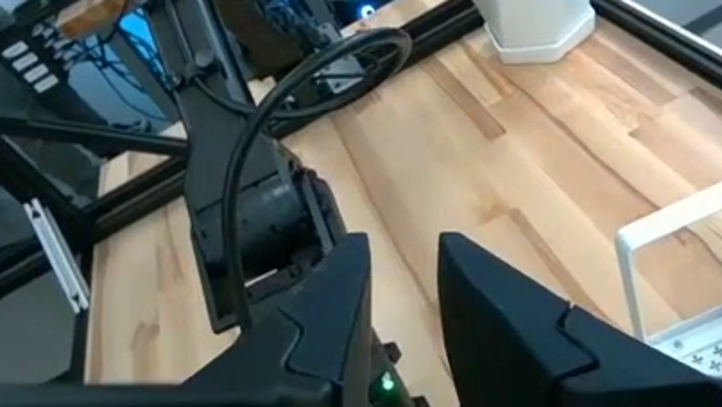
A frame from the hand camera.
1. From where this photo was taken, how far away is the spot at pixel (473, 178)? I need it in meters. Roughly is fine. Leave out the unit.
0.61
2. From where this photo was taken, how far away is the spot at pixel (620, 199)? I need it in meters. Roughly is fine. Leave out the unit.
0.52
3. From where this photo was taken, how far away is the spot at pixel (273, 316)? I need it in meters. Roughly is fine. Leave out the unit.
0.07
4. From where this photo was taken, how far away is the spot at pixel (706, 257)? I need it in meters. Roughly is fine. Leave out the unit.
0.46
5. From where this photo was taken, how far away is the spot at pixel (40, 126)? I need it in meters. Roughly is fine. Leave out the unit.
0.69
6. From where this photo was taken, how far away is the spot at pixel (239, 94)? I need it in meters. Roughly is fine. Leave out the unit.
0.35
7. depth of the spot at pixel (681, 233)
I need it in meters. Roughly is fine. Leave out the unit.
0.48
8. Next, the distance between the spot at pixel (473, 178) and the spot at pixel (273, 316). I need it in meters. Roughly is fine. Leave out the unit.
0.56
